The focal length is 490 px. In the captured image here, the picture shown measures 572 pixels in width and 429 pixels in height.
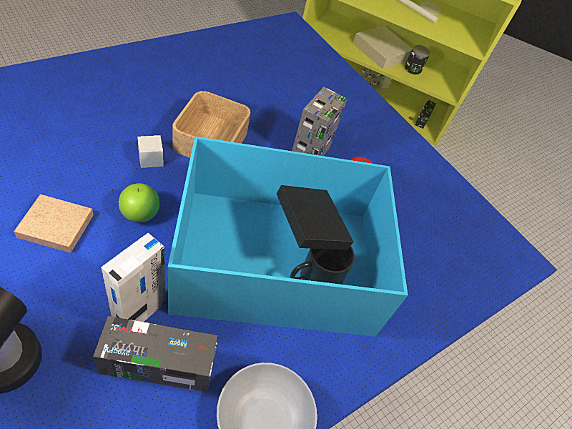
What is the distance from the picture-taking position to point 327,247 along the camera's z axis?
921mm

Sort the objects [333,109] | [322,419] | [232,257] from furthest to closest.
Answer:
[333,109] → [232,257] → [322,419]

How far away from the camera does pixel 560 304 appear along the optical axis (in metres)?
1.865

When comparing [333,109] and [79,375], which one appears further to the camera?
[333,109]

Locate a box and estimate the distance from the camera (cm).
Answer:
[156,354], 78.5 cm

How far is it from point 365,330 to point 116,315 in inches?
17.93

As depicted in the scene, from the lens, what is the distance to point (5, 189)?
1.011 m

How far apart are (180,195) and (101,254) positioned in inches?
8.40

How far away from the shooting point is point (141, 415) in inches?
31.45

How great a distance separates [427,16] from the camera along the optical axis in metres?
2.011

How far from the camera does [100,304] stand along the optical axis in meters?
0.900

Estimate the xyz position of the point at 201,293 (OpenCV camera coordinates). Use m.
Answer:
(-0.146, 0.136, 0.845)

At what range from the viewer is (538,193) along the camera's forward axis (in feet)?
7.306

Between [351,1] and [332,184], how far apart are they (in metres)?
1.254

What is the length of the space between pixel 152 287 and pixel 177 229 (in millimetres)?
109

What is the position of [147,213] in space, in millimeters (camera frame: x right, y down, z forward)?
(-276, -2, 983)

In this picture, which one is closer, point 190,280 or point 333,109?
point 190,280

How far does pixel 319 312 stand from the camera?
887 millimetres
